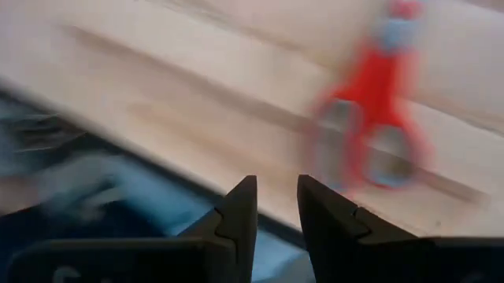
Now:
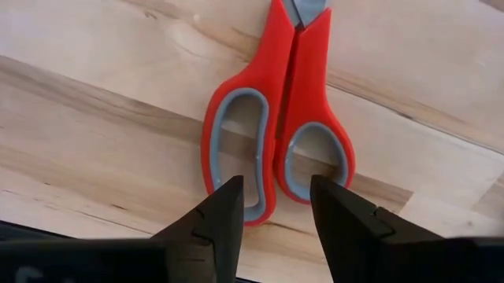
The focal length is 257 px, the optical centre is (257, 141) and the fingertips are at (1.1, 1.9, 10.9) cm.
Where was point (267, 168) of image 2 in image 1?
[351, 161]
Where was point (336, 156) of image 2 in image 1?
[410, 155]
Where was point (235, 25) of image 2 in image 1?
[336, 54]
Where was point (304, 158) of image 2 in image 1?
[387, 154]
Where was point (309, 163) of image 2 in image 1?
[391, 159]
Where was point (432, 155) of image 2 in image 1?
out of view
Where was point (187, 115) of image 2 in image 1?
[299, 114]
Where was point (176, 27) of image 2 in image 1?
[291, 56]
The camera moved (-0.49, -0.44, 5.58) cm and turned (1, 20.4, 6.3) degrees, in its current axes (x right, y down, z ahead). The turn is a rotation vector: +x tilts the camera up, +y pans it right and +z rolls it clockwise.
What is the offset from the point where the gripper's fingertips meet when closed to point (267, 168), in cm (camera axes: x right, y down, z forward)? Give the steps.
Match in image 1: (351, 161)
Lens distortion: small, but the point shifts too little to triangulate reliably
Depth ≈ 12.0 cm
Right of the camera = (x - centre x) * depth / focal length = (267 - 257) * 12.0 / 257 = 0.5 cm
Down from the camera = (y - centre y) * depth / focal length = (168 - 141) * 12.0 / 257 = 1.3 cm
Offset = (right, down, depth) - fingertips = (0.5, 1.3, 12.0) - (1.1, 1.9, 10.9) = (-0.6, -0.6, 1.1) cm
Is that point where the fingertips would close? maybe
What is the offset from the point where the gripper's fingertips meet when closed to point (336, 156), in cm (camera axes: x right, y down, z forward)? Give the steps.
Match in image 1: (410, 155)
Lens distortion: small
With the camera's turn undone = (410, 155) rotated by (-1, -20.4, -6.3) degrees = (305, 147)
Shift in x = 305 - 336 = -31 px
Pixels from centre = 305 - 257 = 48 px
Depth = (focal length * move right - pixels from centre * move ahead) / shift = (257 * (-0.49) - 48 * 5.58) / (-31) = (-125.93 - 267.84) / (-31) = -393.77 / (-31) = 12.7 cm
Right of the camera = (x - centre x) * depth / focal length = (336 - 257) * 12.7 / 257 = 3.9 cm
Down from the camera = (y - centre y) * depth / focal length = (156 - 141) * 12.7 / 257 = 0.7 cm
Offset = (right, down, depth) - fingertips = (3.9, 0.7, 12.7) - (1.1, 1.9, 10.9) = (2.8, -1.2, 1.8) cm
Is that point where the fingertips would close? no
